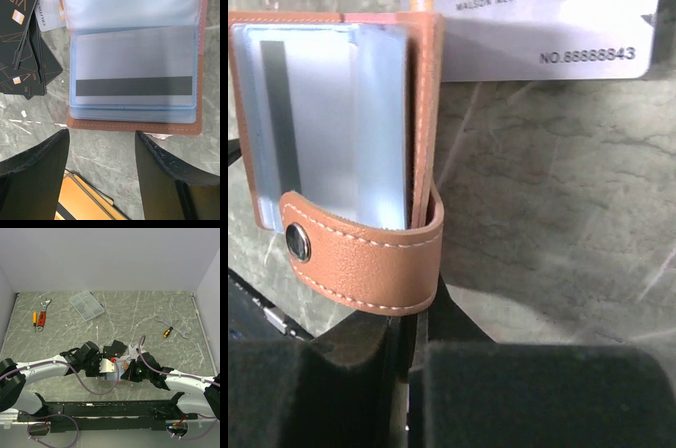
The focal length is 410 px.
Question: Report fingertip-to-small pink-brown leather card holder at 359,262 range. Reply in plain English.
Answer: Right now, the small pink-brown leather card holder at 359,262 is 63 millimetres from the gripper tips.

